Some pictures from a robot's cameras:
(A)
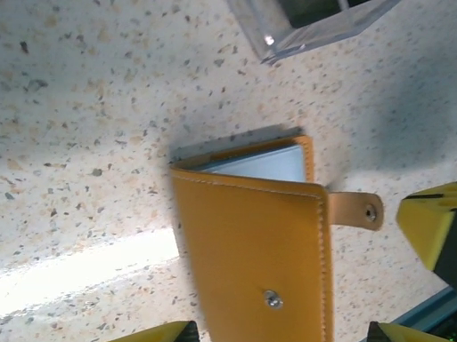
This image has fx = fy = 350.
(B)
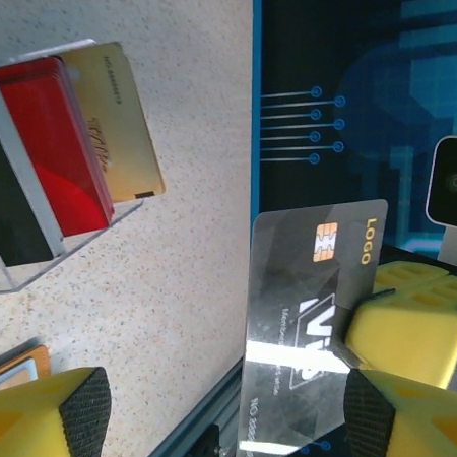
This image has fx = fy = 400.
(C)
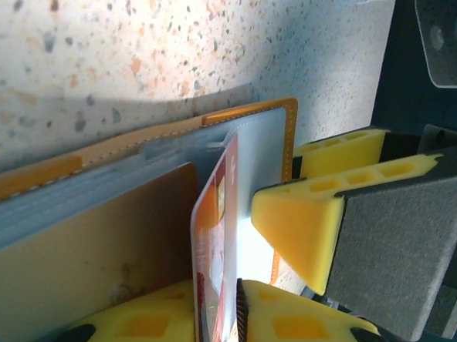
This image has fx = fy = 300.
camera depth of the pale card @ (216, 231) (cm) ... 7.9
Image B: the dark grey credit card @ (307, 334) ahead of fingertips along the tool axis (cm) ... 2.8
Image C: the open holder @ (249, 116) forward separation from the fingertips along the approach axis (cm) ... 4.4
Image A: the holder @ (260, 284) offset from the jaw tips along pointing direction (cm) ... 4.9
